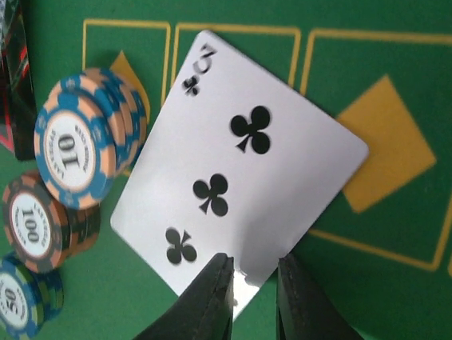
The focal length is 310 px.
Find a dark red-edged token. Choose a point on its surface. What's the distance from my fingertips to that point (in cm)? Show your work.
Where the fingertips would meet: pixel (259, 271), depth ≈ 9.5 cm
Dark red-edged token: pixel (16, 66), depth ≈ 13.4 cm
Ahead = object depth − fingertip depth = 13.4 − 9.5 = 3.9 cm
Right of the fingertips ≈ -10.5 cm
Down from the fingertips ≈ -7.5 cm
Total distance = √(ahead² + right² + down²) = √(3.9² + (-10.5)² + (-7.5)²) = 13.5 cm
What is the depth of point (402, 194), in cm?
7.9
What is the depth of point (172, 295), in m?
0.12
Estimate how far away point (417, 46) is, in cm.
7.3
